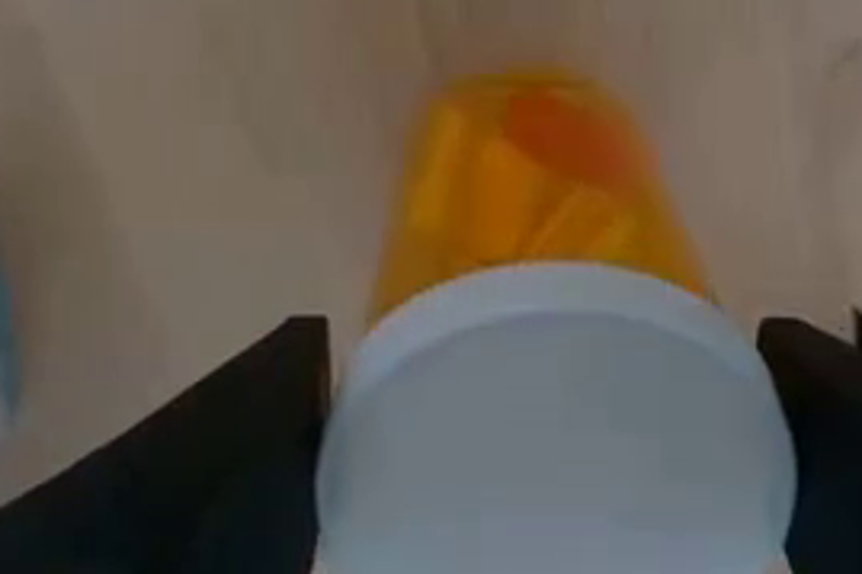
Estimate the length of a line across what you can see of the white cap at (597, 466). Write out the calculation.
True size ≈ 4.2 cm
Endpoints: (322, 466), (793, 466)
Size in pixels = 793 − 322 = 471 px
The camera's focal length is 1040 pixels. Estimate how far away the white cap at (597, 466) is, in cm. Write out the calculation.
Depth = focal length × true size / size in pixels = 1040 × 4.2 / 471 = 9.3 cm
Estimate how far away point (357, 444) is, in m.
0.092
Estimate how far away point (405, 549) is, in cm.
9.5
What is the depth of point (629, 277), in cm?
9.0
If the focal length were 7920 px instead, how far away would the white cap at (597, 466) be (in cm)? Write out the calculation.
Depth = focal length × true size / size in pixels = 7920 × 4.2 / 471 = 70.6 cm
